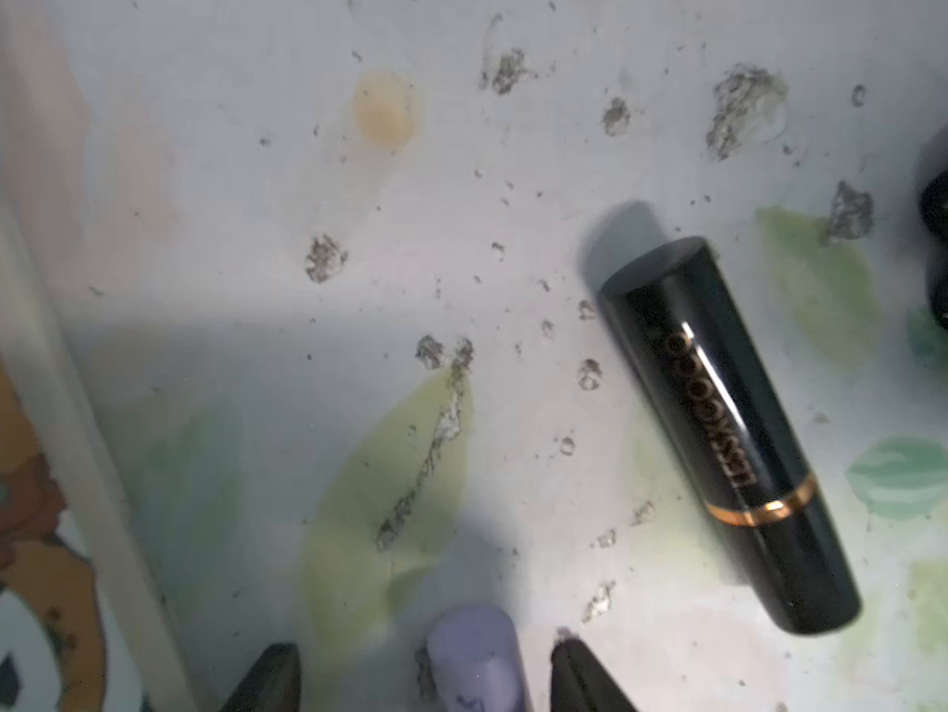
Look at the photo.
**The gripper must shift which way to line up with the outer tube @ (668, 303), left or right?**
right

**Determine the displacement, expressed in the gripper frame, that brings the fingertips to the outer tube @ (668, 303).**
44 mm to the right, 52 mm up, 26 mm forward

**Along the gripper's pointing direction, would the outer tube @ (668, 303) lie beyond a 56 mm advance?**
no

